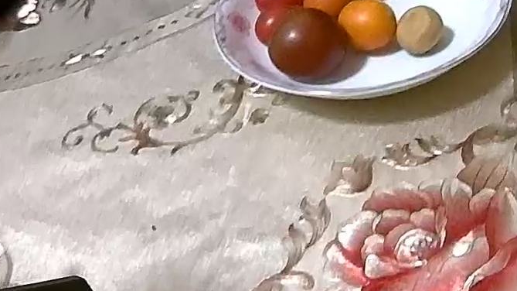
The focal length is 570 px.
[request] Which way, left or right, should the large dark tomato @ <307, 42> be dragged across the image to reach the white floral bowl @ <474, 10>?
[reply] right
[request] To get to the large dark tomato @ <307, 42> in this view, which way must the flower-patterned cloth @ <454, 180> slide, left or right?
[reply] left
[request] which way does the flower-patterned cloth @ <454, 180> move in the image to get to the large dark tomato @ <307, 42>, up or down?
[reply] up
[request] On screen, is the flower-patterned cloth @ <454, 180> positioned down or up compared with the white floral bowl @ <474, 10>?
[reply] down
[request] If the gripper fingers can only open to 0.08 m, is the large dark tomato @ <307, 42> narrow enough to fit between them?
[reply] yes
